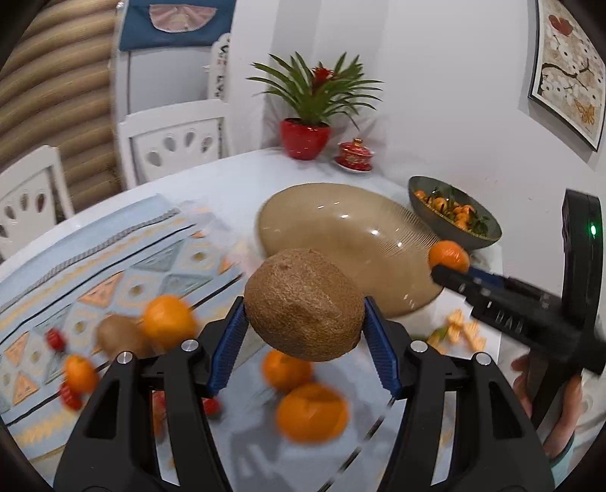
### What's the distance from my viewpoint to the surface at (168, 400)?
approximately 0.045 m

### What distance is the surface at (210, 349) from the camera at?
approximately 0.072 m

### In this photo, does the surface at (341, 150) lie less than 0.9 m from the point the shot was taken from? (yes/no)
yes

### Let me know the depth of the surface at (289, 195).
approximately 0.357 m

